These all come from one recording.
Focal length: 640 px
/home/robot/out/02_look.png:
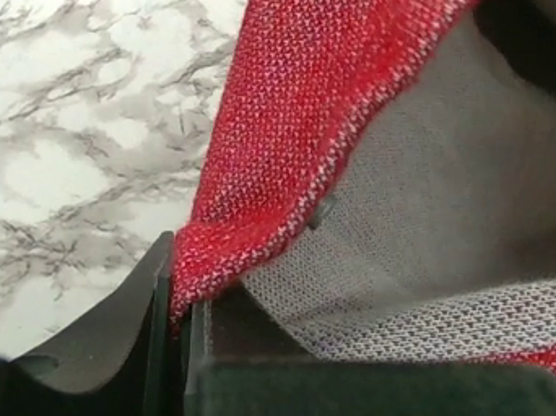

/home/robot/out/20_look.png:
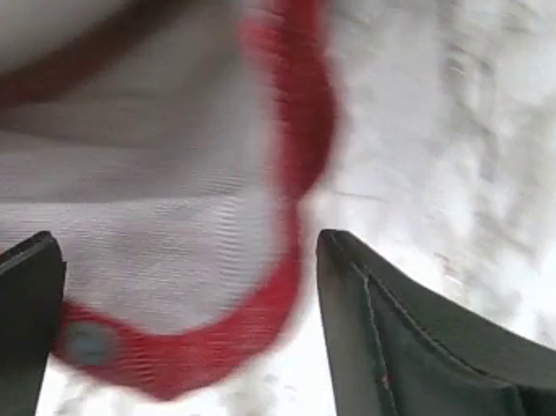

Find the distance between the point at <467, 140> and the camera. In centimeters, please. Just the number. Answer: 39.1
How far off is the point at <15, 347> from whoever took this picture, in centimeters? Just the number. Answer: 11.2
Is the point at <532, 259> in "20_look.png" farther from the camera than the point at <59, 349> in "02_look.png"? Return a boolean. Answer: true
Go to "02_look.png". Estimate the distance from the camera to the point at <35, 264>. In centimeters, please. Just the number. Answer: 52.8
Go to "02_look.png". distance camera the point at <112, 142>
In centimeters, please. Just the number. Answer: 56.5
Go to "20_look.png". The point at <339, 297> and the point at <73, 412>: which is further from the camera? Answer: point at <73, 412>
